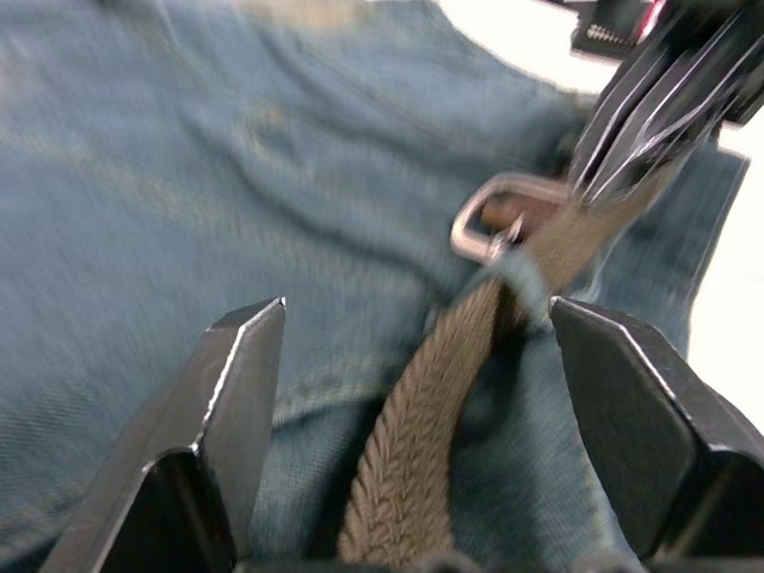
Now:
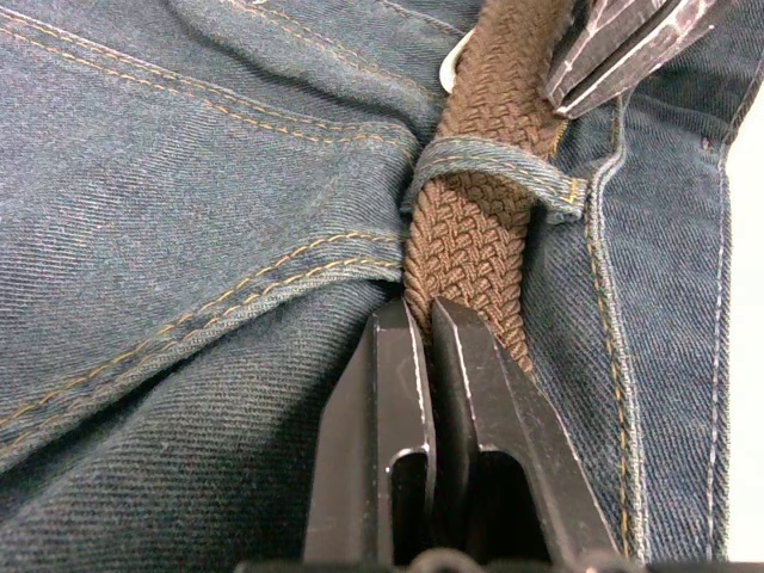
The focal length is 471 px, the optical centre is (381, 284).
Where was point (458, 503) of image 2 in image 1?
on the gripper
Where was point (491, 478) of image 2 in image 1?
on the gripper
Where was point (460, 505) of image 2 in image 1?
on the gripper
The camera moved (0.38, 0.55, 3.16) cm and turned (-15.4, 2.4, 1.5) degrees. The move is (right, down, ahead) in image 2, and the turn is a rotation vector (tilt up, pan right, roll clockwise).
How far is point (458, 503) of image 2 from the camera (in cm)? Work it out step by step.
Same point in image 1: it moves with the camera, so can't triangulate
Depth by eye ≈ 6.2 cm
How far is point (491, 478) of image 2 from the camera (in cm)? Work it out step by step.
Same point in image 1: it moves with the camera, so can't triangulate
Depth by eye ≈ 5.9 cm
